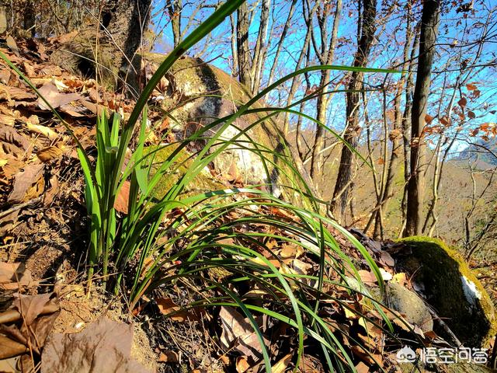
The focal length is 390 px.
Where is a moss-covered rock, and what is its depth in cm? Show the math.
Pixel: (223, 100)
Opposite edges: (145, 54), (300, 200)
Size in pixels = sqrt((300 - 145)**2 + (200 - 54)**2) = 213 px
Actual size ~ 82.7 cm
Depth = focal length * actual size / size in pixels = 390 * 82.7 / 213 = 151.4 cm
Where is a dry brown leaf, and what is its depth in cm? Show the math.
Pixel: (238, 333)
Opposite edges: (220, 308), (258, 359)
Size in pixels = sqrt((258 - 220)**2 + (359 - 308)**2) = 64 px
Actual size ~ 13.6 cm
Depth = focal length * actual size / size in pixels = 390 * 13.6 / 64 = 82.9 cm
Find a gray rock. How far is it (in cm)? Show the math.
Pixel: (408, 305)
Opposite edges: (387, 285), (432, 328)
Size in pixels = sqrt((432 - 387)**2 + (328 - 285)**2) = 62 px
Actual size ~ 19.2 cm
Depth = focal length * actual size / size in pixels = 390 * 19.2 / 62 = 120.8 cm
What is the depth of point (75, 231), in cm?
86.9
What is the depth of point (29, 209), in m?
0.874
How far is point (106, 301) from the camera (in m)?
0.780
